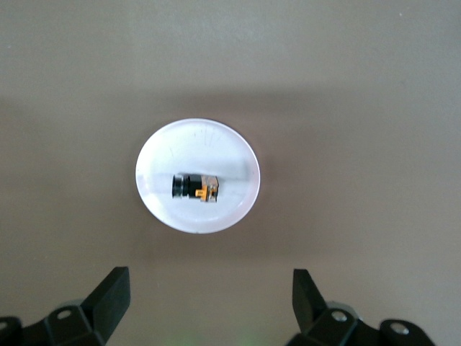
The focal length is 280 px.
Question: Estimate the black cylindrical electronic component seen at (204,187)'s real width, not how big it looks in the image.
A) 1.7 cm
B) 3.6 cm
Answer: B)

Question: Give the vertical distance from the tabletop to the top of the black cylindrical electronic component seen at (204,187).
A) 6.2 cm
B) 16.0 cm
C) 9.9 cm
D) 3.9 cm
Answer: D)

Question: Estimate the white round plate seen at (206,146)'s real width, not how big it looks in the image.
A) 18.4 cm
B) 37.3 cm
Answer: A)

